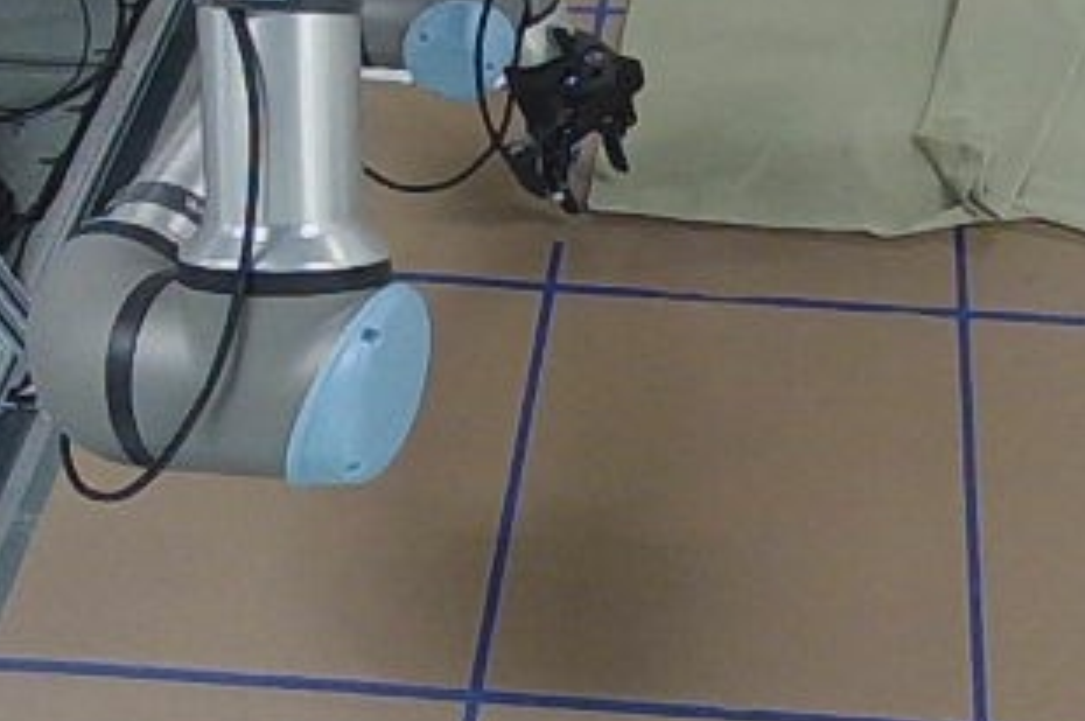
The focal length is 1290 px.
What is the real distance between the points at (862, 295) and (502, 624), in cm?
46.1
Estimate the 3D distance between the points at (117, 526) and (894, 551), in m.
0.662
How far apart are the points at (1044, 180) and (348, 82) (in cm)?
81.6
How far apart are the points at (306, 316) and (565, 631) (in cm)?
44.9
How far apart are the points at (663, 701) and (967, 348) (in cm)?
43.7
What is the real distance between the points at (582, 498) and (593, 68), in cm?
37.4
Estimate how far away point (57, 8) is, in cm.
249.7
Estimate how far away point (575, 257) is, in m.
1.271
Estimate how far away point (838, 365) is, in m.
1.200
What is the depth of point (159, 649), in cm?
104.0
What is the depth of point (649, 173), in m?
1.333
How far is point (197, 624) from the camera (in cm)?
105.5
